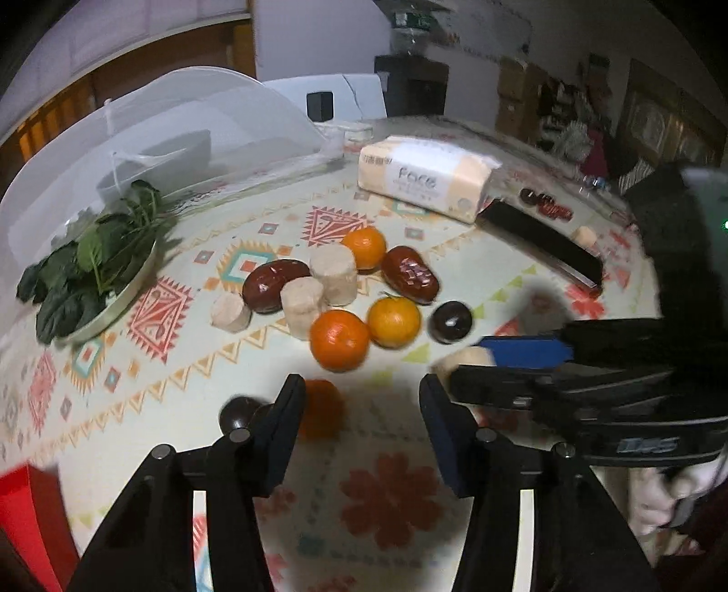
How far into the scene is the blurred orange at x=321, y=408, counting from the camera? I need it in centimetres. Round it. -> The depth is 13 centimetres.
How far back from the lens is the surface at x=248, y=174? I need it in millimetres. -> The surface at x=248, y=174 sits about 301 millimetres away.
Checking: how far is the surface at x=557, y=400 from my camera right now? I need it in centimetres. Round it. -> It's 8 centimetres away.
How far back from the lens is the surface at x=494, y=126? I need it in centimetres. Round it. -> It's 195 centimetres away.
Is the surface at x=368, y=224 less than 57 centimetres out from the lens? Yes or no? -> Yes.
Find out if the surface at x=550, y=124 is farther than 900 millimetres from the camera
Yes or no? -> Yes.
